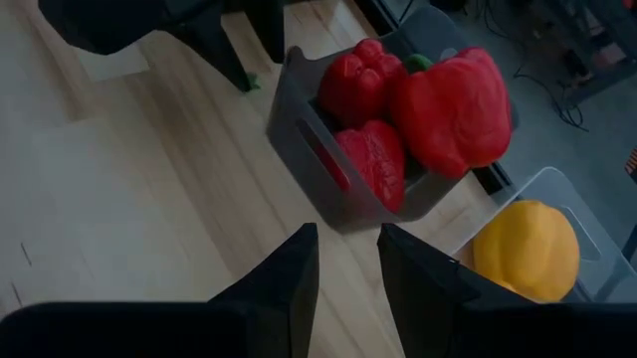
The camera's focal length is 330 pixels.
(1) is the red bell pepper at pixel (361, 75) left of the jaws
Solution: Nope.
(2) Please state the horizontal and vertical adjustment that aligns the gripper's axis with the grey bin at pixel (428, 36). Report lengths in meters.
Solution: 0.091 m to the right, 0.077 m up.
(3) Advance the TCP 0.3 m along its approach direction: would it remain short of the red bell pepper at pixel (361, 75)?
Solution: Nope.
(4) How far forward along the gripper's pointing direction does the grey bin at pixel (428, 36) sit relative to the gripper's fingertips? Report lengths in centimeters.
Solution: Approximately 24.1 cm.
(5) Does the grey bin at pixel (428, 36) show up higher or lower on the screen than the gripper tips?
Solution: Higher.
